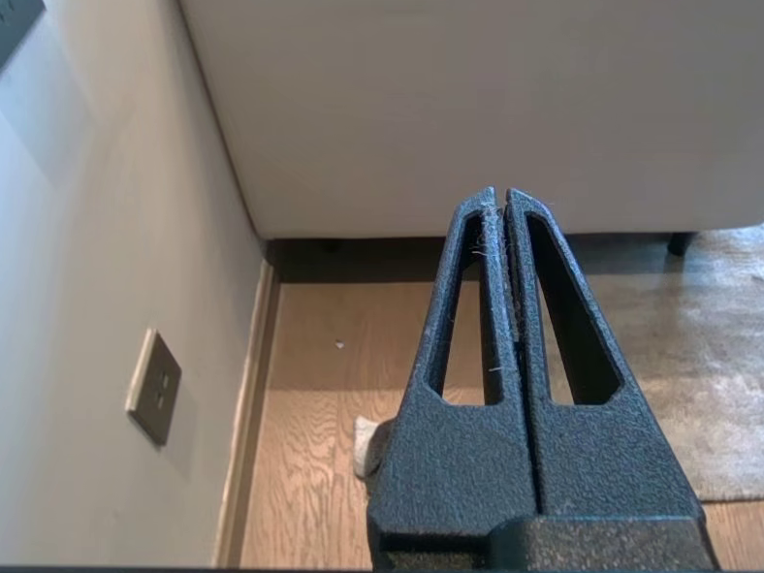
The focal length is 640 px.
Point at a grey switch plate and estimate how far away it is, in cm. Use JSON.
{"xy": [155, 382], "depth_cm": 60.4}
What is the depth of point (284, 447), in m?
0.947
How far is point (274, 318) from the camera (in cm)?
108.3
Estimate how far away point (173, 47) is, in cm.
67.2
